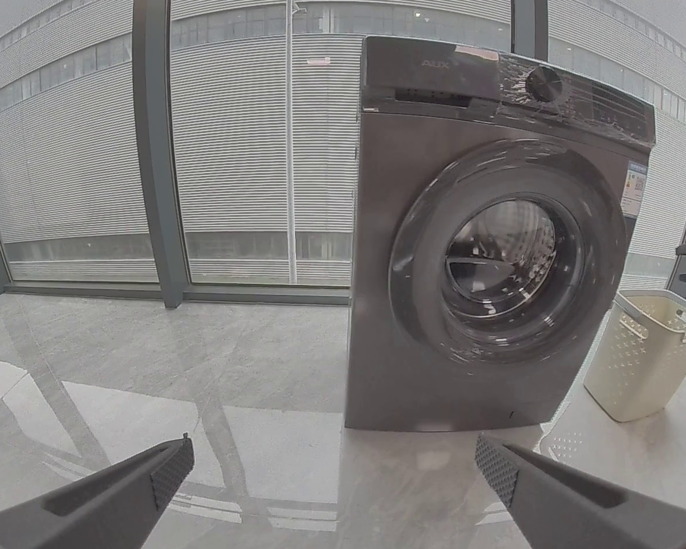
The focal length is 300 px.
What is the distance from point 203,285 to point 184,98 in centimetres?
84.1

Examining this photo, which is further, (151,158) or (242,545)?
(151,158)

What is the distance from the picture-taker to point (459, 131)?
434mm

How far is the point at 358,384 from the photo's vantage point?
0.644m

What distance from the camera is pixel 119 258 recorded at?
1.313m

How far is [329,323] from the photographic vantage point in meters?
1.201

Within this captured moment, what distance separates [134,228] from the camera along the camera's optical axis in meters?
1.246

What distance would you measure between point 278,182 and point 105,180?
33.19 inches

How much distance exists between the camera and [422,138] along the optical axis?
0.443m

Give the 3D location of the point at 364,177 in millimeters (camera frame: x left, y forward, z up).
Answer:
(-35, 475, 155)

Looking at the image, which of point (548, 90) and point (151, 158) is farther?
point (151, 158)

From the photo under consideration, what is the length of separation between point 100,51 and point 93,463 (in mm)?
1575

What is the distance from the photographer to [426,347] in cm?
59.9

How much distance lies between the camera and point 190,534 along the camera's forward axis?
0.431m

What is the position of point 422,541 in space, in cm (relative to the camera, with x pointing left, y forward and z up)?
(-16.4, 45.7, -51.9)

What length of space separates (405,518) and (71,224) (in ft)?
6.130

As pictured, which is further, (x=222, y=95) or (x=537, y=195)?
(x=222, y=95)

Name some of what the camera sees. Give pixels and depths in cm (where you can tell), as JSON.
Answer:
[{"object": "machine", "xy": [493, 260], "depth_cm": 56.0}, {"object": "basket", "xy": [646, 357]}]
